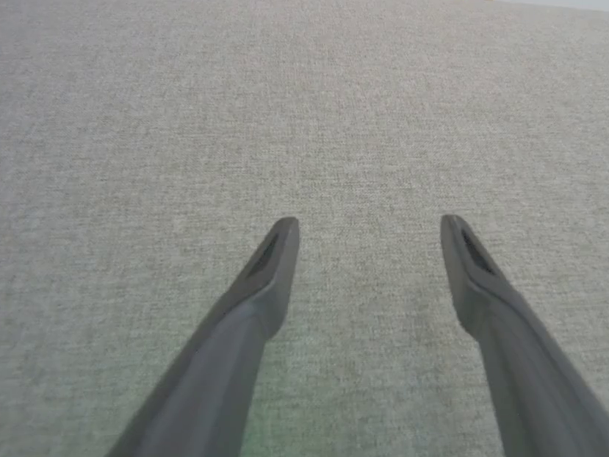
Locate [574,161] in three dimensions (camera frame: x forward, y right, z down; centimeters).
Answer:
(15.0, 12.7, -3.1)

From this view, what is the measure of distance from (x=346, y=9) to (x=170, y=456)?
271 mm

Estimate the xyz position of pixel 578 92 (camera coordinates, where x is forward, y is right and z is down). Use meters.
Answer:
(0.181, 0.159, -0.079)

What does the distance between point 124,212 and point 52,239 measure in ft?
0.079

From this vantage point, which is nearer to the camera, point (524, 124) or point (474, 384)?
point (474, 384)

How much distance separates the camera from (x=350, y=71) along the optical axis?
0.622 ft

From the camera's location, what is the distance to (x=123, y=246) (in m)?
0.133

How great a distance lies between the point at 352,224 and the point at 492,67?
0.149m

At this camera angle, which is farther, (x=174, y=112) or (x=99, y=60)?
(x=99, y=60)

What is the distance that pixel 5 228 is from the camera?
13.9 centimetres

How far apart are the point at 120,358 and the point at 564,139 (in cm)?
20.4

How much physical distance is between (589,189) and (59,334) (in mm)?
205

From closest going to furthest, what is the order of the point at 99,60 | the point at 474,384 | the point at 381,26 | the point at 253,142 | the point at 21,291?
the point at 474,384, the point at 21,291, the point at 253,142, the point at 99,60, the point at 381,26

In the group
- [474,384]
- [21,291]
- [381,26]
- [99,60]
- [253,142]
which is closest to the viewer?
[474,384]

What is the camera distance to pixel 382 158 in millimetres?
151

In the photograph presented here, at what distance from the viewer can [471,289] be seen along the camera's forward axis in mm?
76

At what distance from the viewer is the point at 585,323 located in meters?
0.111

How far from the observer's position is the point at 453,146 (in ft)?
0.509

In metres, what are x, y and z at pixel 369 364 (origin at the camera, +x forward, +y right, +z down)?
(0.109, 0.020, 0.041)

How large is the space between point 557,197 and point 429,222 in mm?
62

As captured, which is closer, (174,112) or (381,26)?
(174,112)

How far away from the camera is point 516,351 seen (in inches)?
2.41

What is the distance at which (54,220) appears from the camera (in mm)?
140
